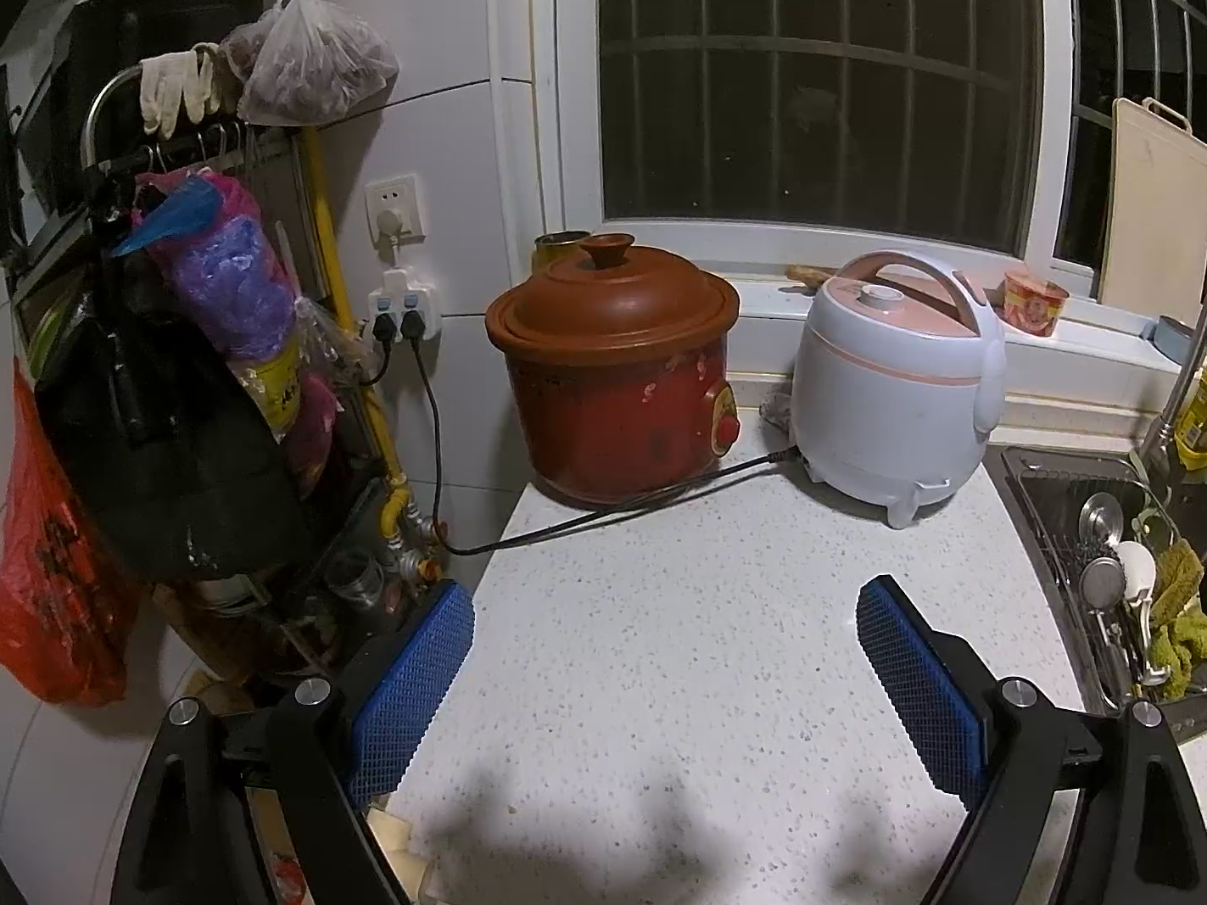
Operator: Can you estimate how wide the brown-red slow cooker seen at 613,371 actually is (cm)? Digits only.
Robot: 20
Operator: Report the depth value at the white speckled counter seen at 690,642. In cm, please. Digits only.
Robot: 38
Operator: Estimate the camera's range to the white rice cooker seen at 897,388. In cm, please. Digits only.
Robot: 39
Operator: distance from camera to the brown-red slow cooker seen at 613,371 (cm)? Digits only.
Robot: 40
